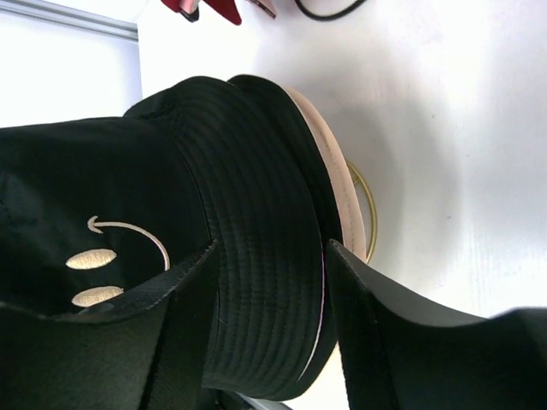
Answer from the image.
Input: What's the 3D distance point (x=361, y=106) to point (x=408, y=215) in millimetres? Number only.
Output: 108
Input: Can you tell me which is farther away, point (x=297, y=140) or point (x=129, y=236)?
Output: point (x=297, y=140)
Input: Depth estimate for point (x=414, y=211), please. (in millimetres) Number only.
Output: 273
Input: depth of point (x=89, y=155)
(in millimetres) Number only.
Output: 167
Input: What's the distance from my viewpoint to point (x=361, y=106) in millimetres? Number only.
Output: 305
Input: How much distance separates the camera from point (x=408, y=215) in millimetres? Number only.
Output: 277
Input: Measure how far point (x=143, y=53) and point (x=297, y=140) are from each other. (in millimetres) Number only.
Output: 700
